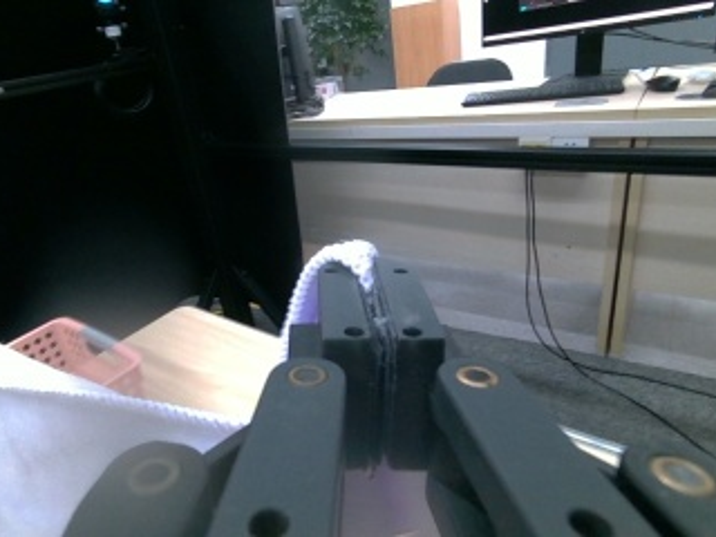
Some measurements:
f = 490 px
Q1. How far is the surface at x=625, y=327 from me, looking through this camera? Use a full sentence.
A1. The distance between the lens and the surface at x=625, y=327 is 153 centimeters.

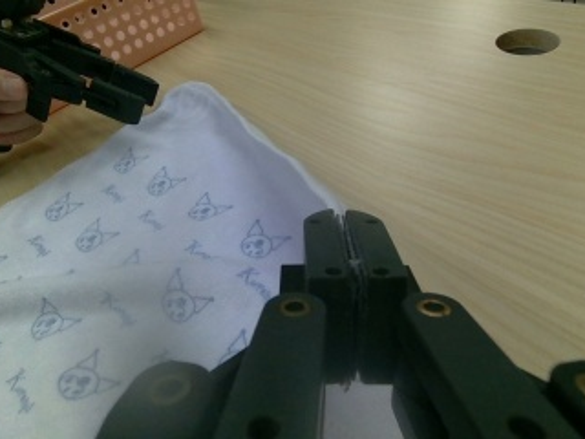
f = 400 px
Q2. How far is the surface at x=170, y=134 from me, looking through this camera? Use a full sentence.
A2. The distance between the lens and the surface at x=170, y=134 is 35 centimeters.

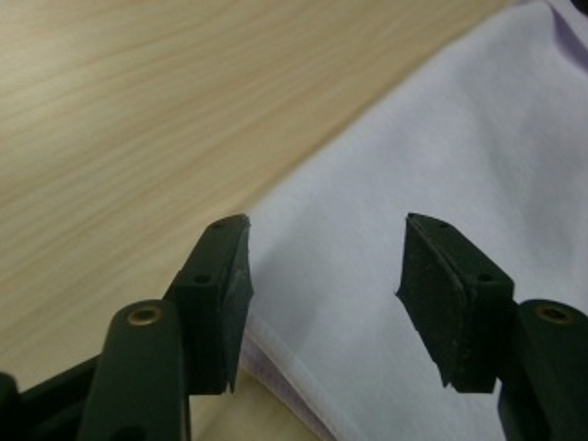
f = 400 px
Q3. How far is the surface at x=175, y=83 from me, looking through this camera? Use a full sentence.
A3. The distance between the lens and the surface at x=175, y=83 is 21 centimeters.

